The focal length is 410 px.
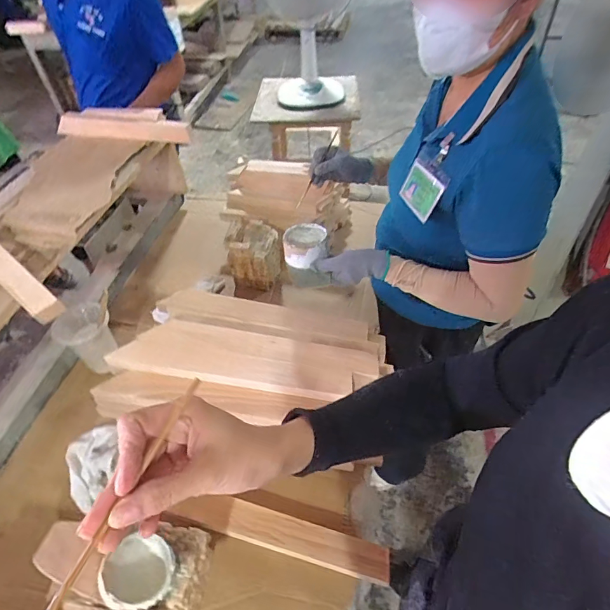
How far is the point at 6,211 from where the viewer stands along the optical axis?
0.904 meters

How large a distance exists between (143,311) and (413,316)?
2.214ft

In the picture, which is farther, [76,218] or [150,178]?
[150,178]

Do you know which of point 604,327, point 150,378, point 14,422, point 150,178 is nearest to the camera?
point 604,327

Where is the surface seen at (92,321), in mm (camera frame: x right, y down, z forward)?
(-472, 37, 903)

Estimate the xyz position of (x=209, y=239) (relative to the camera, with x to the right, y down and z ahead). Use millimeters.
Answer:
(-298, -205, 1268)

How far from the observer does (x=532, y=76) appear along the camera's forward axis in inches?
23.72

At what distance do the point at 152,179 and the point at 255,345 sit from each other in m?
0.798

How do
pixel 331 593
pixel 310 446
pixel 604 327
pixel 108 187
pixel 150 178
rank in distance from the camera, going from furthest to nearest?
pixel 150 178, pixel 108 187, pixel 331 593, pixel 310 446, pixel 604 327

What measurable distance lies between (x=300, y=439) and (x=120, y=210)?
111.6 cm

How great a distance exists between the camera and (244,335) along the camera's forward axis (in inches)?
29.26

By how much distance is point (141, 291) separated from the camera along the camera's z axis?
1.108 meters

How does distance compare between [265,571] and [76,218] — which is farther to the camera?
[76,218]

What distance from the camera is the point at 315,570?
2.186ft

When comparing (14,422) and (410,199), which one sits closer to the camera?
(410,199)

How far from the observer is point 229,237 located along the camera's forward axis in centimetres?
100.2

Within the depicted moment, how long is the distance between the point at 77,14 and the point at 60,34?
160 millimetres

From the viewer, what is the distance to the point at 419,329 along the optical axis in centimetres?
85.5

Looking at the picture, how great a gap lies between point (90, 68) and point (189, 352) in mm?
1082

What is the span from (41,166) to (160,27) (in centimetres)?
50.6

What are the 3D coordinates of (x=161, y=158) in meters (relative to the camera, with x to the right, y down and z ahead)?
(-0.417, -0.424, 1.178)

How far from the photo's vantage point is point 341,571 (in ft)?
2.100

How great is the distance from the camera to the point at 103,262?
45.37 inches
